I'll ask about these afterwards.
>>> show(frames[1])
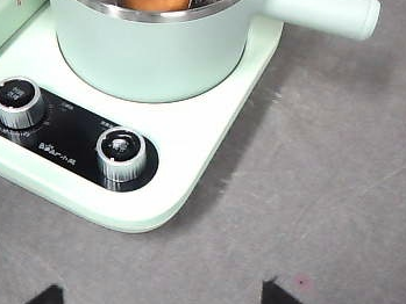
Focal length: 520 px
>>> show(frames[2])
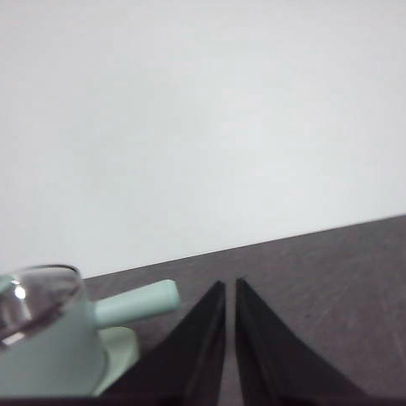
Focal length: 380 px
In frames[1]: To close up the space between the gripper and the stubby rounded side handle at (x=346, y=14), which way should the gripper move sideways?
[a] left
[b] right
[b] right
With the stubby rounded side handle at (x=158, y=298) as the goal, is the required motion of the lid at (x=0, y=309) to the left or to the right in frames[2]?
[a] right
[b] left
[a] right
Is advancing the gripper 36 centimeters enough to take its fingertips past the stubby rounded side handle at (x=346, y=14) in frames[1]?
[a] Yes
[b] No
[a] Yes
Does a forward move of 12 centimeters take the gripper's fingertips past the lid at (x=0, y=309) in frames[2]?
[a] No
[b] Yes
[a] No
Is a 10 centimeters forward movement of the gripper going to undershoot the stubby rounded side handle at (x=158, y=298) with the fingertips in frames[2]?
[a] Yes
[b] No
[a] Yes
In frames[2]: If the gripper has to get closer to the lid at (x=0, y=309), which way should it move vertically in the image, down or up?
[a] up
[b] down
[b] down
